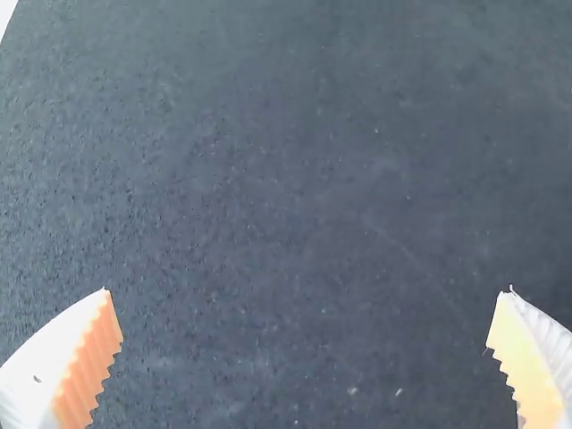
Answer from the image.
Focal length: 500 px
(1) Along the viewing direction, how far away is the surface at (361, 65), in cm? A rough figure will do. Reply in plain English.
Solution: From the viewpoint of this photo, the surface at (361, 65) is 33 cm away.
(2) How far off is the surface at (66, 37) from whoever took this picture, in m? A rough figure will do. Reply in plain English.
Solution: The surface at (66, 37) is at a depth of 0.34 m.
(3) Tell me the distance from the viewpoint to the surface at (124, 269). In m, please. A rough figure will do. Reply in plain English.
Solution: The surface at (124, 269) sits 0.28 m from the camera.
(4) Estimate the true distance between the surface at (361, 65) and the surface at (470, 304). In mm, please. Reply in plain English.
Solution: The surface at (361, 65) and the surface at (470, 304) are 178 mm apart.
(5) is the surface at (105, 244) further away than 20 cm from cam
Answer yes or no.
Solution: Yes
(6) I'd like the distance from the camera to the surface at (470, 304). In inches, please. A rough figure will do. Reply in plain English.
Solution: The distance between the lens and the surface at (470, 304) is 11 in.
